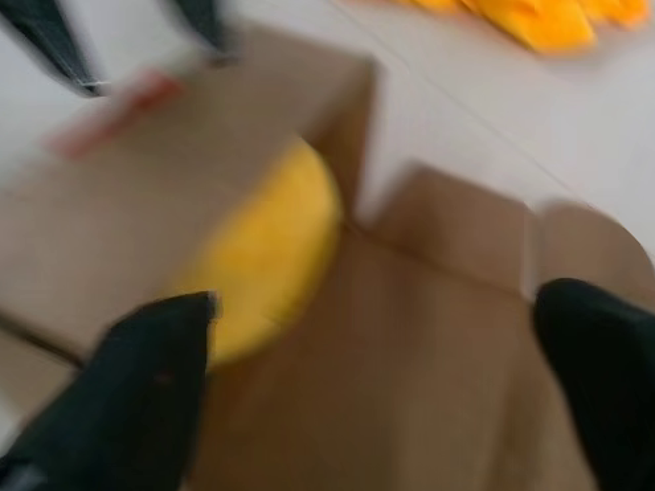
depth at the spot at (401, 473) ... 19 cm
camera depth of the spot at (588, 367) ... 8 cm
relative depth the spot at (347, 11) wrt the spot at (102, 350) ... 39 cm
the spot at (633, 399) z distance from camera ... 7 cm
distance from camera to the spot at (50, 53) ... 15 cm
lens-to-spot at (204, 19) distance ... 16 cm
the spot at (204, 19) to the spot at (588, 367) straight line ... 14 cm
